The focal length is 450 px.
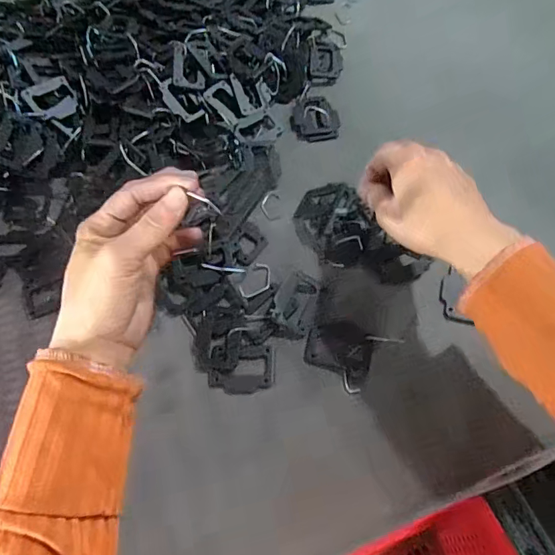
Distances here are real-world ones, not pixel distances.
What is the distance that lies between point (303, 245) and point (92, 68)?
28.9 centimetres

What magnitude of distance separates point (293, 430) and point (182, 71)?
1.248 ft

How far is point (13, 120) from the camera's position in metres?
0.445

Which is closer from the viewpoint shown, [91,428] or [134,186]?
[91,428]

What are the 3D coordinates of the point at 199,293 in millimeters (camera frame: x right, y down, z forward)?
(-68, 14, 395)

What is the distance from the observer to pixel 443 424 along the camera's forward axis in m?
0.343

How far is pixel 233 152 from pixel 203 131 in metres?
0.055

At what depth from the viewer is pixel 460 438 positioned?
0.339 meters

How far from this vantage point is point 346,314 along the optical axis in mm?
381

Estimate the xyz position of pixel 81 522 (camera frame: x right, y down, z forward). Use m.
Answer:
(-0.102, 0.128, 0.237)

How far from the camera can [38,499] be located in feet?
0.745

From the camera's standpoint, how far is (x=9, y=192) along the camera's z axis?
0.450m

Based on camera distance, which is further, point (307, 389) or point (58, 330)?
point (307, 389)

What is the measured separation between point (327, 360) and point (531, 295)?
0.161 metres

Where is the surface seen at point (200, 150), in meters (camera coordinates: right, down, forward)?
(-0.079, -0.131, 0.463)

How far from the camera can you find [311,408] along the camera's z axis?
0.352 m

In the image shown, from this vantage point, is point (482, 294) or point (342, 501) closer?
point (482, 294)

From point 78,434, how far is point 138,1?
524 millimetres

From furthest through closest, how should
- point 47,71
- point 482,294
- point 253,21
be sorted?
point 253,21 > point 47,71 > point 482,294

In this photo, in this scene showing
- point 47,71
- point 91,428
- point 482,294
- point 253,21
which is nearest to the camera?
point 91,428

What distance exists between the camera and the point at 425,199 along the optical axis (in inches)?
11.66

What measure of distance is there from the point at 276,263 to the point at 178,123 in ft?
0.632

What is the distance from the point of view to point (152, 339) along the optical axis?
38.0cm
